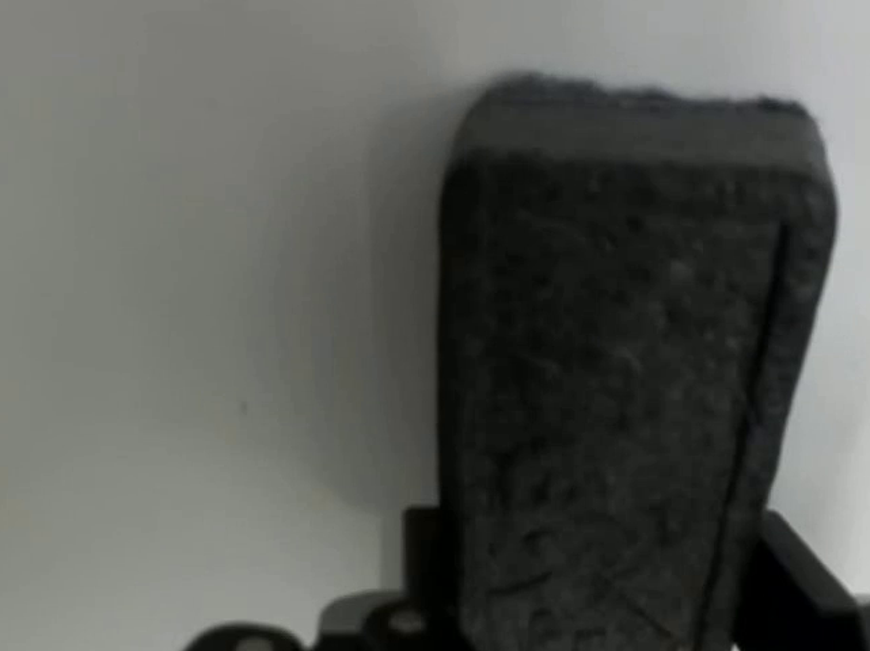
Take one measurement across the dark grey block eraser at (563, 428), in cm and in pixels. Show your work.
Actual size ~ 4.8 cm
Edge pixels: (438, 417), (777, 449)
Size in pixels = sqrt((777 - 438)**2 + (449 - 417)**2) = 341 px
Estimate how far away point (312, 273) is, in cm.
16.0
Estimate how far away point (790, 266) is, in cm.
12.8
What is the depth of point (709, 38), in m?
0.14
